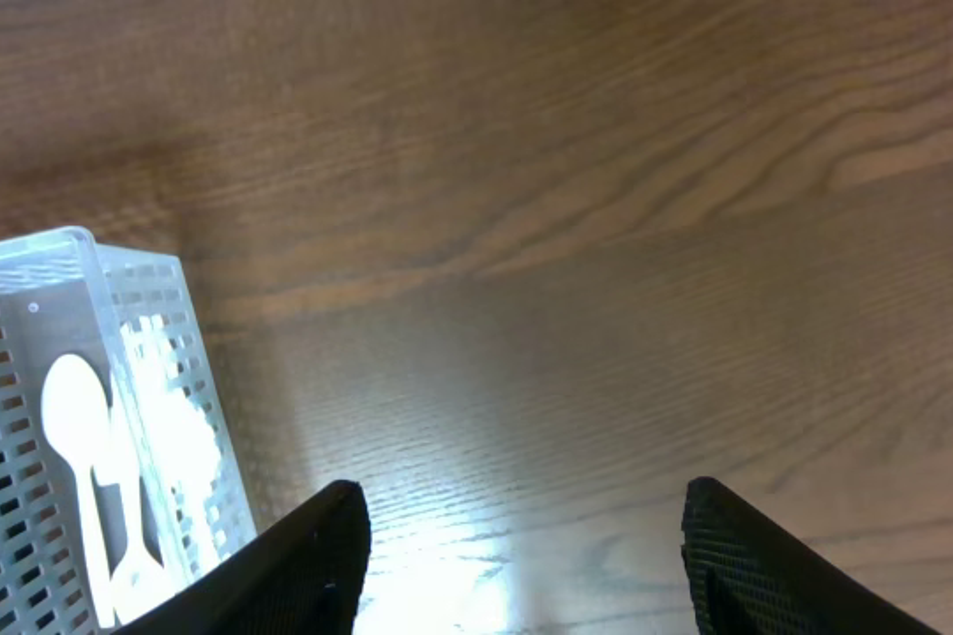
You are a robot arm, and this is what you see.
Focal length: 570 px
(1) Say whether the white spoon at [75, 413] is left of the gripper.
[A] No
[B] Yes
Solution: B
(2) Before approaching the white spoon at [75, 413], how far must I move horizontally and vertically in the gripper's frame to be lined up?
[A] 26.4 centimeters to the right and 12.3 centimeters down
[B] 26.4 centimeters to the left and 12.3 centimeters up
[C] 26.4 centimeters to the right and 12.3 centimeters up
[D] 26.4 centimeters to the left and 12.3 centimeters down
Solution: D
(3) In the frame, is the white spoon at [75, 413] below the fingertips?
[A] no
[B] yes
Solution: A
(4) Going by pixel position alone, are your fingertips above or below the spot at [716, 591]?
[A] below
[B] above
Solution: B
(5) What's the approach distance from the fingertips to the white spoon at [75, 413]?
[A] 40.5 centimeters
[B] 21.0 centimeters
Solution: B
